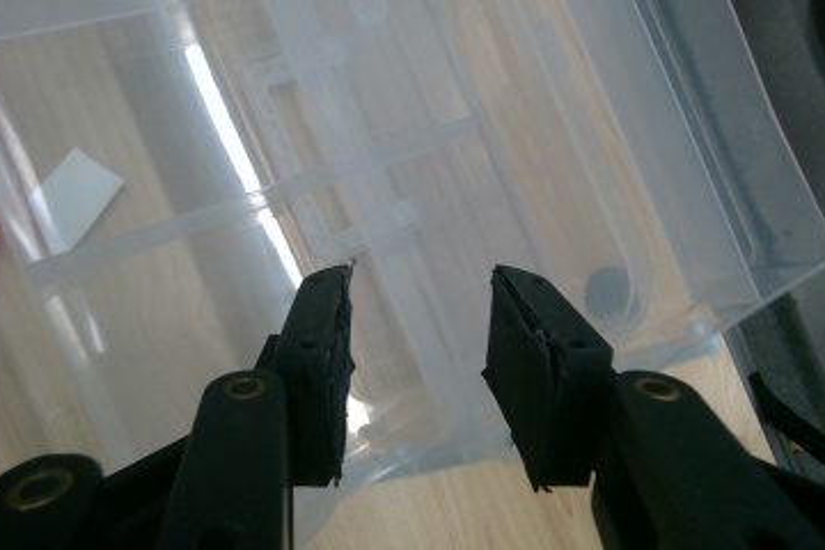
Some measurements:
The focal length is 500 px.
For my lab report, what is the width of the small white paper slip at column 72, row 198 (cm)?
The estimated width of the small white paper slip at column 72, row 198 is 3.2 cm.
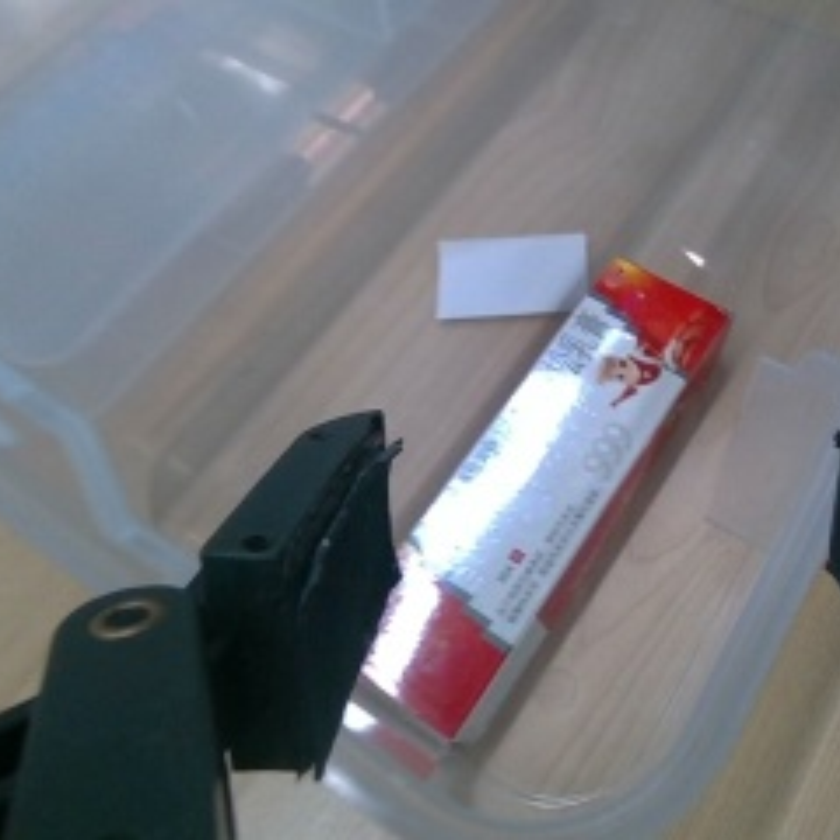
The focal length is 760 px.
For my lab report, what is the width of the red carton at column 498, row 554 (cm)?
The estimated width of the red carton at column 498, row 554 is 4.3 cm.
